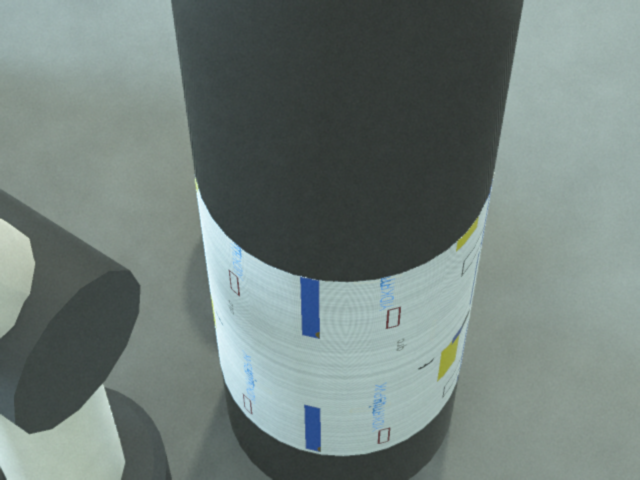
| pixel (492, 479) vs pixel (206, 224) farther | pixel (492, 479) |
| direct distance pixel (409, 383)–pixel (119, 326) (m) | 0.103 |
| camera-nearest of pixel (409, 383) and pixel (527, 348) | pixel (409, 383) |
